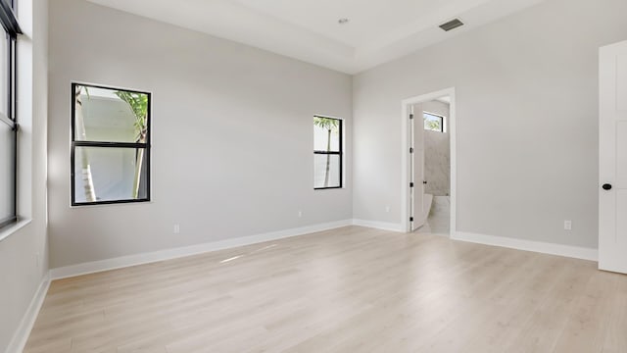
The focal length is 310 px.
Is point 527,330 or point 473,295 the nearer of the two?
point 527,330

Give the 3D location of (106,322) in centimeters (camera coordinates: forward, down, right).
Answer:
(236, 111, -157)

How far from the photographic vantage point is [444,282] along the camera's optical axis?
10.2 feet

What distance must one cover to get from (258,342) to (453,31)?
16.3 feet

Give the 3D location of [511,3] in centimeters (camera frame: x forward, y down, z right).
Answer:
(403, -225, 258)

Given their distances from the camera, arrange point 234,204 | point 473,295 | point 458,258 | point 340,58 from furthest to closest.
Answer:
point 340,58 → point 234,204 → point 458,258 → point 473,295

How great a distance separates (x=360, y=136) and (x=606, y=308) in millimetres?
4658

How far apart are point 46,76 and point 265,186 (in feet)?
9.85

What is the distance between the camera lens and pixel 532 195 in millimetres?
4238

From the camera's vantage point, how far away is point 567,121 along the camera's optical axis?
155 inches

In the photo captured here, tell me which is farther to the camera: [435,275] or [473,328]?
[435,275]

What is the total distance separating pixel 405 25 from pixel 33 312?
18.2 ft

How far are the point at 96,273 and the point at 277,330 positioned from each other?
2584 mm

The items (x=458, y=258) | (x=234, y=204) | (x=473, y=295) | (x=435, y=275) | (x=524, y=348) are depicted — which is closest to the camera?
(x=524, y=348)

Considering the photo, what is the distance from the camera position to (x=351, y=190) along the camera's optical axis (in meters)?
6.62

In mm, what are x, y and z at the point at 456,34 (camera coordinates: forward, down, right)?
(4906, -2239, 2255)

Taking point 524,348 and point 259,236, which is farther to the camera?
point 259,236

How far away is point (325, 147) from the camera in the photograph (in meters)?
6.30

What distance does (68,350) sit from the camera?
6.50 feet

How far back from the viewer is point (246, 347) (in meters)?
1.98

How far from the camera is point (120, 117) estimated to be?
3859 mm

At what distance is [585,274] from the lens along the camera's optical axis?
3.29 meters

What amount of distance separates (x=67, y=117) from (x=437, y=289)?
14.1ft
